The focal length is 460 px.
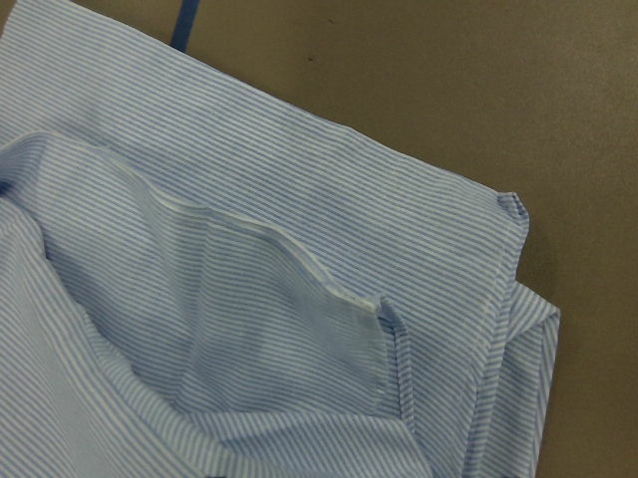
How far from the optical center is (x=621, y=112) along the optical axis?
0.197m

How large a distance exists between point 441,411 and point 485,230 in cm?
7.8

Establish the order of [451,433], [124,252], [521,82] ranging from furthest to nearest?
[124,252] → [521,82] → [451,433]

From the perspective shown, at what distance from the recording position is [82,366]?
192 millimetres

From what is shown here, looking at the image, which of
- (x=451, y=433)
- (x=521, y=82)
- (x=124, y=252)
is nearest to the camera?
(x=451, y=433)

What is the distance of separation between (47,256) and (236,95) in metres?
0.127

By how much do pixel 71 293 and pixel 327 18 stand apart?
0.188 m

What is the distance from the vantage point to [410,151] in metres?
0.214

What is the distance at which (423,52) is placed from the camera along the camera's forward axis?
216mm

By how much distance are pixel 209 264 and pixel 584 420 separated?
17.1cm

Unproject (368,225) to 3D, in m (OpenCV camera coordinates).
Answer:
(0.021, -0.005, 0.204)

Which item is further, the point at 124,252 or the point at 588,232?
the point at 124,252

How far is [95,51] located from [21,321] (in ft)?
0.465

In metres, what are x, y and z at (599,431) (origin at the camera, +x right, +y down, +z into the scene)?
(0.115, 0.080, 0.189)

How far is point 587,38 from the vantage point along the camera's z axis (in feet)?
0.664

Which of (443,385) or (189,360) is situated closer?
(443,385)

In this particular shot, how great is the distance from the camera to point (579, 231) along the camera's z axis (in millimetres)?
197

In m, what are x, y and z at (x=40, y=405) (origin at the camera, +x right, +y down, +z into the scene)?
(-0.132, 0.079, 0.217)

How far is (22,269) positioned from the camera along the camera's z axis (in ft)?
0.749

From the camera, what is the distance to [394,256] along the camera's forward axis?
0.656 feet

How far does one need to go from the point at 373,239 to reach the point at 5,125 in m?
0.209

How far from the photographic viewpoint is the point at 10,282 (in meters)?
0.230

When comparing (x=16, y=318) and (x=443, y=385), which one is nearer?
(x=443, y=385)
